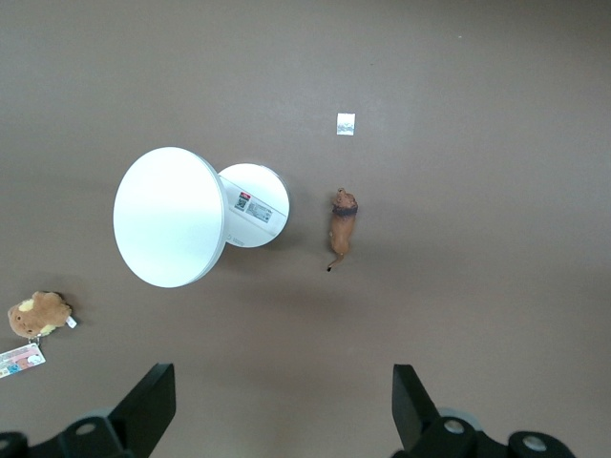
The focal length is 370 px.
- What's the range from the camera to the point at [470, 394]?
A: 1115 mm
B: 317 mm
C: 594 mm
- C
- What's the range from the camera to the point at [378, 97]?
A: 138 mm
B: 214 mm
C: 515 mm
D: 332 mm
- C
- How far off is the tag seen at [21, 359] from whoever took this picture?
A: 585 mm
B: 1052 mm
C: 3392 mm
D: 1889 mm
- A
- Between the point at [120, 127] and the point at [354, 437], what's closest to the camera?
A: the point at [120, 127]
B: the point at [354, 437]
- A
